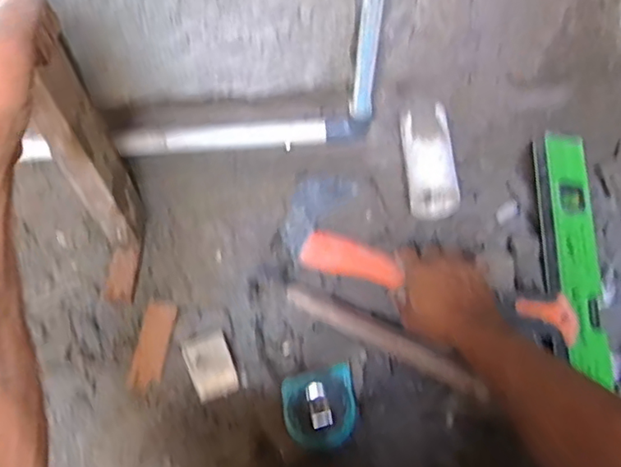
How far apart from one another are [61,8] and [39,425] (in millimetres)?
408

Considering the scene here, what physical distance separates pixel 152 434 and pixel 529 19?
0.624m

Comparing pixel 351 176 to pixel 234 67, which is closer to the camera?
pixel 234 67

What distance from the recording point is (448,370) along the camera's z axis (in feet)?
2.015

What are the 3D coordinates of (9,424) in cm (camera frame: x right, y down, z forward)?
(-16.2, 10.3, 31.3)

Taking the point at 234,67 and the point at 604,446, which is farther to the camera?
the point at 234,67

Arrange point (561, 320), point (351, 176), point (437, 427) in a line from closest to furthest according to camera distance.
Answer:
point (561, 320)
point (437, 427)
point (351, 176)

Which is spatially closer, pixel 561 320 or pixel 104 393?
pixel 561 320

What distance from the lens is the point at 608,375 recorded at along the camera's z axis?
2.163ft

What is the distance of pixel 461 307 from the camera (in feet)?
1.913

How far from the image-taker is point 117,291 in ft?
2.563

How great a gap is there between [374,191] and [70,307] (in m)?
0.430

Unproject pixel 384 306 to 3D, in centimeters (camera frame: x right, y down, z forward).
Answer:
(9.0, 8.9, 71.2)

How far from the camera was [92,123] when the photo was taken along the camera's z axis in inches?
25.77

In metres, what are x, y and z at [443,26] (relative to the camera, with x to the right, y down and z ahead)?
(0.147, -0.229, 0.643)

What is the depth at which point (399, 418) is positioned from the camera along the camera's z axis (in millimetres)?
689

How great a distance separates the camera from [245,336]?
2.397 ft

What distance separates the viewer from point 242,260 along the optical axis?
31.52 inches

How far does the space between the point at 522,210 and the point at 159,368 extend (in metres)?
0.507

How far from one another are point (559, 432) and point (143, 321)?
0.509m

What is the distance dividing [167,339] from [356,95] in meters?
0.381

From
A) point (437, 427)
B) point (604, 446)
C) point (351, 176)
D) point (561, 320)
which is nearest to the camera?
point (604, 446)

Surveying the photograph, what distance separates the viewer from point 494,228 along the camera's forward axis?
0.767 metres
